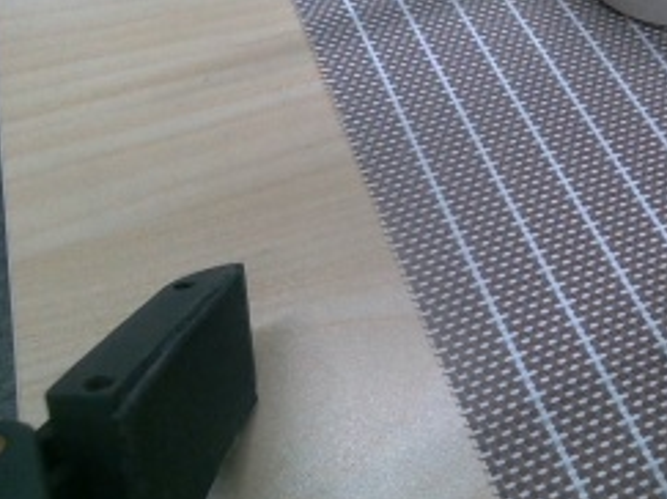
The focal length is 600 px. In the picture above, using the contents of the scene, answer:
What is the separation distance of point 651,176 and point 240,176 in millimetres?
86

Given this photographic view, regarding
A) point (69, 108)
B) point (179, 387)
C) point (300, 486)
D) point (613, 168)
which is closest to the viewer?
point (179, 387)

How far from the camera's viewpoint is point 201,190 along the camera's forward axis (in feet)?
0.418

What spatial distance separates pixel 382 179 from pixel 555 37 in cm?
5.9

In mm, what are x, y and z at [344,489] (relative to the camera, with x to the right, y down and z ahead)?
(2, 38, 94)

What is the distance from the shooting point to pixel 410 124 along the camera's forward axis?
0.130 meters

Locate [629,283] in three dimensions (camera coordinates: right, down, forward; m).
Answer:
(0.055, 0.006, 0.104)

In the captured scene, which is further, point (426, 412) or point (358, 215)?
point (358, 215)

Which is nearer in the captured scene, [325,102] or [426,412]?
[426,412]

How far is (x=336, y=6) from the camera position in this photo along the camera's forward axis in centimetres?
15.2

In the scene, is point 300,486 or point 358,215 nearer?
point 300,486

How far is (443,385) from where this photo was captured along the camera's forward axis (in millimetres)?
100

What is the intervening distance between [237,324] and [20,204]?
0.229 feet

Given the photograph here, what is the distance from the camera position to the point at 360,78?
13.9 cm

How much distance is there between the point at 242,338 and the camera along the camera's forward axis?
0.291ft

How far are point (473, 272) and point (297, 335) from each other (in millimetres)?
34

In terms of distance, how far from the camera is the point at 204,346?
7.8cm

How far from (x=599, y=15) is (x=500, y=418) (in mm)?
106

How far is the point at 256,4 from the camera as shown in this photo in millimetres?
156

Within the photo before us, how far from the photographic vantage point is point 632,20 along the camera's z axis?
139mm

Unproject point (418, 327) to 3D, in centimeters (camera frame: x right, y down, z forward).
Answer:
(1.5, 1.4, 10.6)

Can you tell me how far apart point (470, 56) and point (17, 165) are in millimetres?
102

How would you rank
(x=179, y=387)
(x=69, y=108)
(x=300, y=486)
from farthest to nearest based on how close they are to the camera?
(x=69, y=108), (x=300, y=486), (x=179, y=387)
